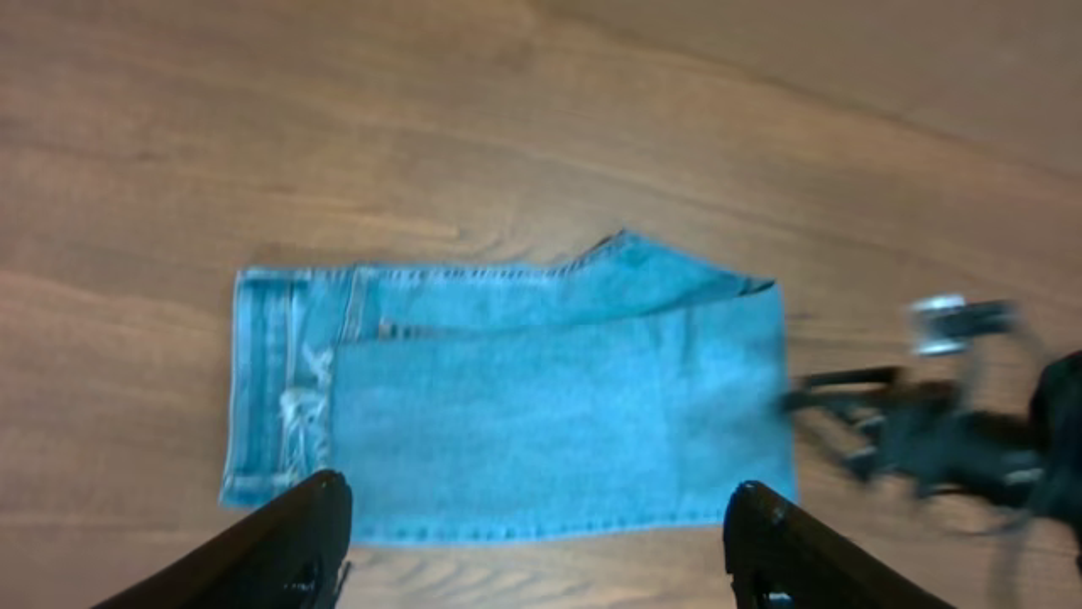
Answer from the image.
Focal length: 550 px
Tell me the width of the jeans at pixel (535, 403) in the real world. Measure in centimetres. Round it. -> 24 centimetres
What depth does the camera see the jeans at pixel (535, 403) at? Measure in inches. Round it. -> 19 inches
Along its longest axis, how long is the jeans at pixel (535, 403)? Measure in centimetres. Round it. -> 49 centimetres
